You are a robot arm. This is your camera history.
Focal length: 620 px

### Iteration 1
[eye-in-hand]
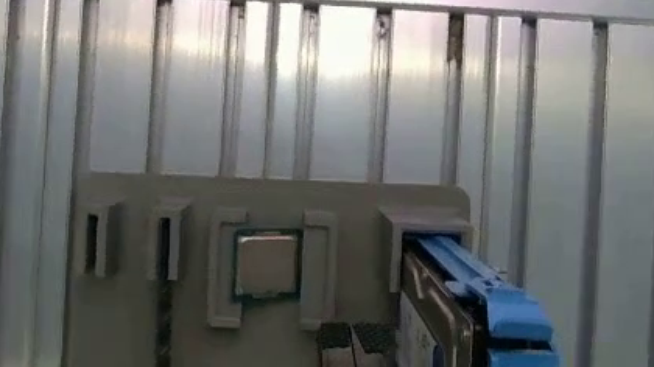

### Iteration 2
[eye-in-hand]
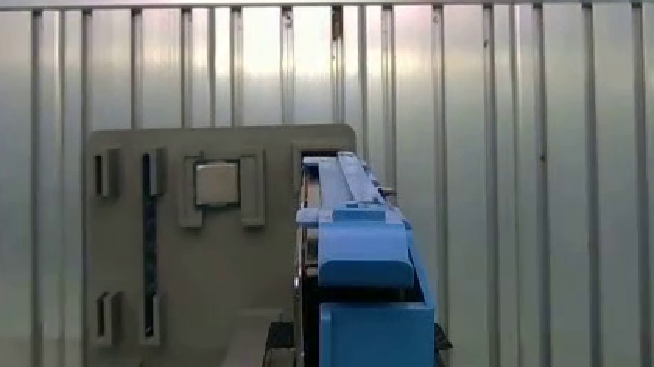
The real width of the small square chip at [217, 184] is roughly 3.3 cm.
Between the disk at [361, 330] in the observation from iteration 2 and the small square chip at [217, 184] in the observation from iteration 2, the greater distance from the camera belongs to the small square chip.
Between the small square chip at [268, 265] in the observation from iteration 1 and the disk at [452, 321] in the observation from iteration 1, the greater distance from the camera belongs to the small square chip.
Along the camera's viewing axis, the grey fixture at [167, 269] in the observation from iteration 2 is 47.6 cm out.
